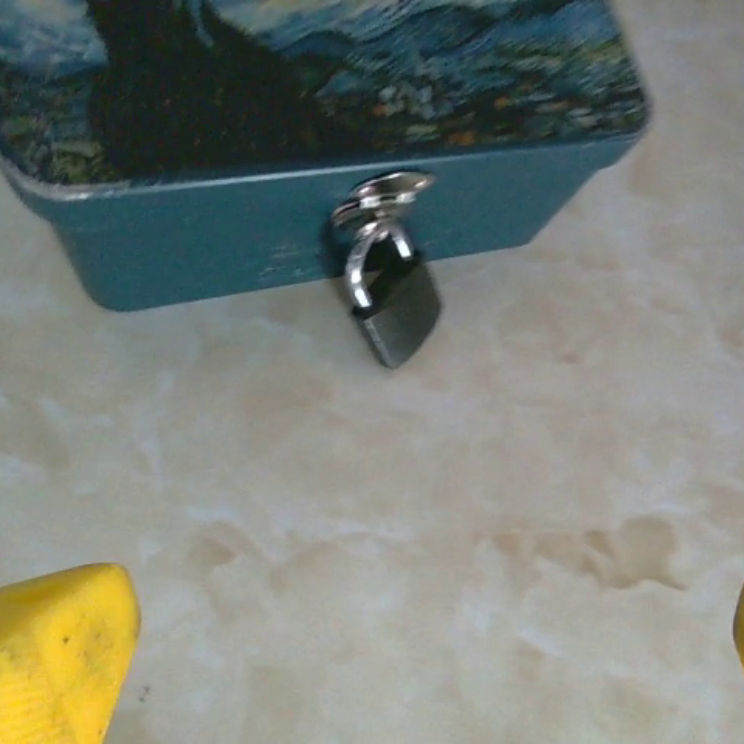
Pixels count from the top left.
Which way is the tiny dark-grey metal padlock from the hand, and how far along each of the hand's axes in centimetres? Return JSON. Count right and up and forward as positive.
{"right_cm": -1.3, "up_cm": 0.6, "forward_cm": 11.5}

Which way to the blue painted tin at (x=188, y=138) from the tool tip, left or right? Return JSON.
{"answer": "left"}

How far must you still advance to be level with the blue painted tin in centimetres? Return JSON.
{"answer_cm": 7.6}

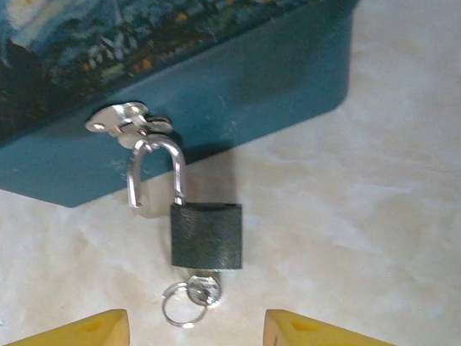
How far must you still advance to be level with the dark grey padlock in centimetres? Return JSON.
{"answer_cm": 5.3}

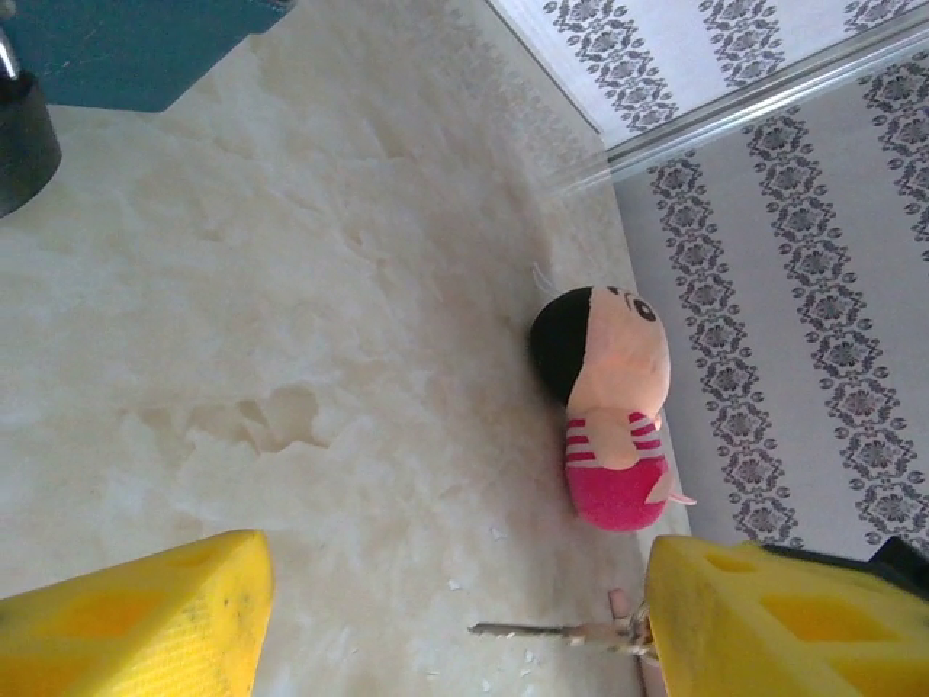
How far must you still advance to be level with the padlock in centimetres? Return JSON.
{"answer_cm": 9.6}

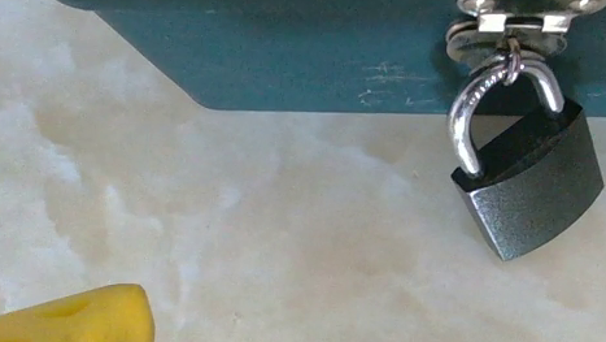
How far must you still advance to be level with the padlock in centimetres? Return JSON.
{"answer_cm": 2.4}

